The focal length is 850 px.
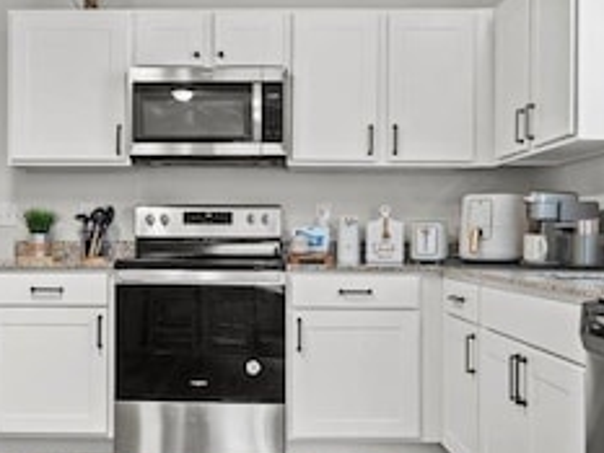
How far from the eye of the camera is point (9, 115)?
4201mm

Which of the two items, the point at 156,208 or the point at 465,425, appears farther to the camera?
the point at 156,208

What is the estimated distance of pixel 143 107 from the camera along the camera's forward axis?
411 centimetres

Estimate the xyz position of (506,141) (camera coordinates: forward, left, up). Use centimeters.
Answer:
(400, -92, 38)

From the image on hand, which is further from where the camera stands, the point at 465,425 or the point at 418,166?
the point at 418,166

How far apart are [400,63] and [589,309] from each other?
7.80ft

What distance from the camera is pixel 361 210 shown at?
4.56 m

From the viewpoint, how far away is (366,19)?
13.9ft

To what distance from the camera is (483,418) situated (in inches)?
126

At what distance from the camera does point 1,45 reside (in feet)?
14.9

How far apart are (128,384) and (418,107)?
1931mm

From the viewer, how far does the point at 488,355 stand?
316 cm

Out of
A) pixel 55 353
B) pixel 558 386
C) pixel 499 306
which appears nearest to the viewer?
pixel 558 386

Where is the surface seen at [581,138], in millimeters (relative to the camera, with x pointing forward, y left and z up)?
(3166, -992, 312)

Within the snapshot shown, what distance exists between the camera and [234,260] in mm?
4342

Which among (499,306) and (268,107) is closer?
(499,306)

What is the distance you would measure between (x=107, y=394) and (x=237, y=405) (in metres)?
0.60

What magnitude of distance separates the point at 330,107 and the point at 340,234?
2.05 feet

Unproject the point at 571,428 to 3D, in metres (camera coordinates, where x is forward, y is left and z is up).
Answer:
(2.32, -0.71, -0.54)

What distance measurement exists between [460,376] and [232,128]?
1581 mm

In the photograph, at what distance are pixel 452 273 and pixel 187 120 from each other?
145 cm

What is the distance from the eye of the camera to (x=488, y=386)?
314 cm

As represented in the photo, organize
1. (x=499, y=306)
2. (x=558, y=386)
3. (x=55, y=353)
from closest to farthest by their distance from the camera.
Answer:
(x=558, y=386) < (x=499, y=306) < (x=55, y=353)
